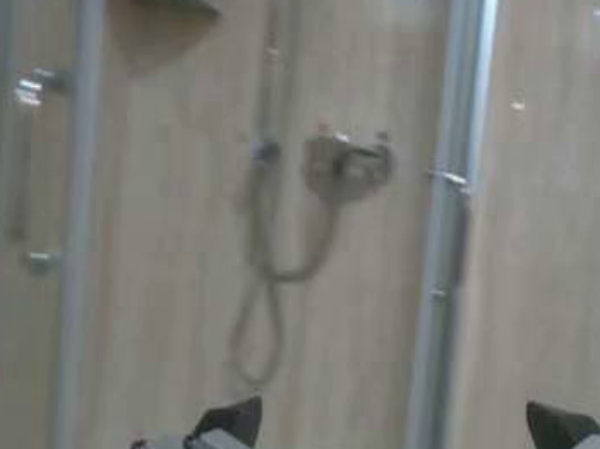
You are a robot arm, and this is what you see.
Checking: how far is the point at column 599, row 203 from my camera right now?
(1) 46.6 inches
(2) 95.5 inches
1
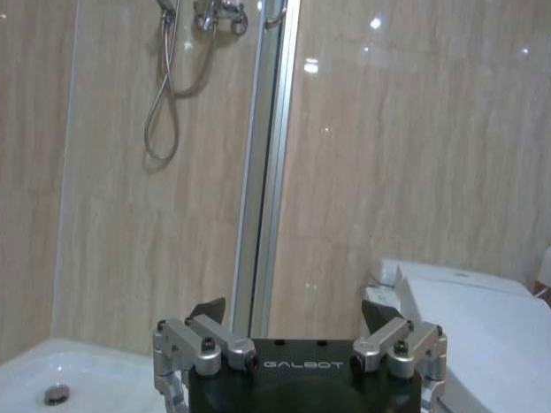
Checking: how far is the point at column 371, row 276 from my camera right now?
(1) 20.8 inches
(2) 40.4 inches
2
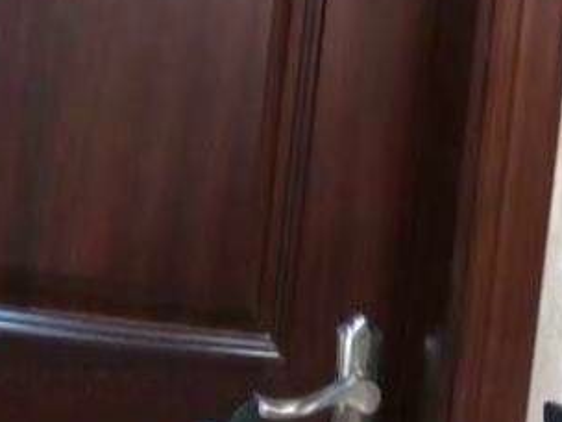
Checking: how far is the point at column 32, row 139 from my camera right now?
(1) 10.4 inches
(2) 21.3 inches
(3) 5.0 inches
2
